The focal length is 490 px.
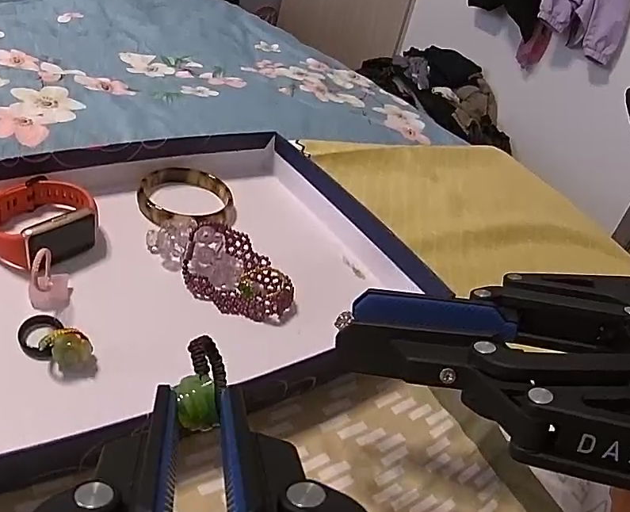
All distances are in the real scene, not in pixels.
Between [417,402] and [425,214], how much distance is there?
0.198 metres

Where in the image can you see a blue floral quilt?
(1,61)

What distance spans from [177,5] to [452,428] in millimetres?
1284

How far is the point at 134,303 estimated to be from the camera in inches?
9.00

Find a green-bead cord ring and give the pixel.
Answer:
[195,398]

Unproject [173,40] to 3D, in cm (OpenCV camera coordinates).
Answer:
(-27.7, -46.1, 93.0)

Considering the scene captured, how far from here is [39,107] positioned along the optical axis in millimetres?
482

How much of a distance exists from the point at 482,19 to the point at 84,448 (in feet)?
6.441

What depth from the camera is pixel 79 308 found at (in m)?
0.214

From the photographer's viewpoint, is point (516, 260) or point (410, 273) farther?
point (516, 260)

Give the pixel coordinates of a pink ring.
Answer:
[43,282]

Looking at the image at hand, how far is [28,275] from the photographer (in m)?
0.218

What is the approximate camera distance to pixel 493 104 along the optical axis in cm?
171.0

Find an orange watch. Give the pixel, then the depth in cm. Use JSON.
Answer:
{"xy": [40, 231], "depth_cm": 21.0}

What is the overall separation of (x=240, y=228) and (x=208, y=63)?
26.42 inches

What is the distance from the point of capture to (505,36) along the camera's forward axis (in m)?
1.618

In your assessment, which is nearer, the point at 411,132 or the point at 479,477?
the point at 479,477

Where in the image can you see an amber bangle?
(185,196)

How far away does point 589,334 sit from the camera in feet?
0.537

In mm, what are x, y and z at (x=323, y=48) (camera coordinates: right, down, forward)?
(87, -1059, 2368)

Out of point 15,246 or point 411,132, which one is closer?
point 15,246

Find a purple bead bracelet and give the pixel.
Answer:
(240, 283)

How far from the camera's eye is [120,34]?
0.896 meters
